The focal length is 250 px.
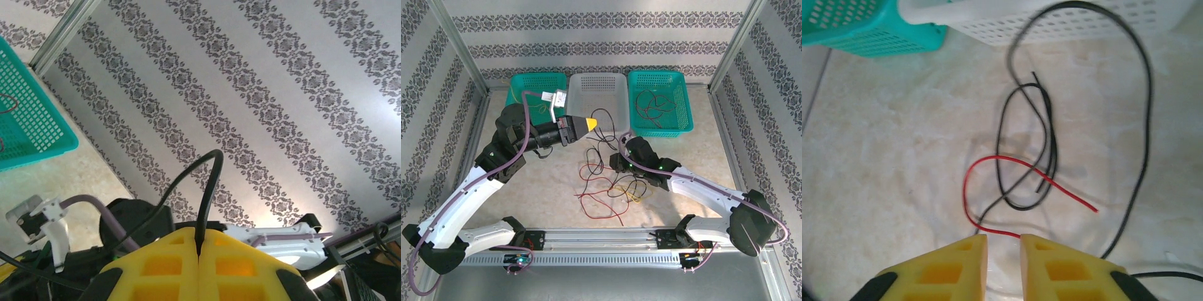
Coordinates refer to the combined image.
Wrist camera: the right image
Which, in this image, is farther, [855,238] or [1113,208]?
[855,238]

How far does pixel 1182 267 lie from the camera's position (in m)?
0.168

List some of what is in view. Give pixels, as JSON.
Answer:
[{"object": "red cable", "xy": [964, 189]}]

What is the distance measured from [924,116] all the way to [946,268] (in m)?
0.294

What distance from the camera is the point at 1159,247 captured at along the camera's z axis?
176mm

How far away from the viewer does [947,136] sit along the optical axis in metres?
0.306

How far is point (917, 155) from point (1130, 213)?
0.257 meters

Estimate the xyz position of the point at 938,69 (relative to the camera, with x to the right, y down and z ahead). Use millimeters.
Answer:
(-90, -116, 343)

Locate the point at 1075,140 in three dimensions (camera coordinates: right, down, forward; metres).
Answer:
(0.066, -0.011, 0.225)

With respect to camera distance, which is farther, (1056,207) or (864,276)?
(864,276)

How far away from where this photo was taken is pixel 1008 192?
24.4cm

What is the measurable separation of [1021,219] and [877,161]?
25.1cm

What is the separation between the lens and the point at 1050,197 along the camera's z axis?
0.738ft

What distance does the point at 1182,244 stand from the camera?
0.170 meters

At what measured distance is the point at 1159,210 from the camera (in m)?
0.181

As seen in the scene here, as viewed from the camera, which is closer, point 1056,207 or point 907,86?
point 1056,207

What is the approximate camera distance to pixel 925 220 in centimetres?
29.3

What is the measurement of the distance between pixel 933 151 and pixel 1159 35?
0.864 feet
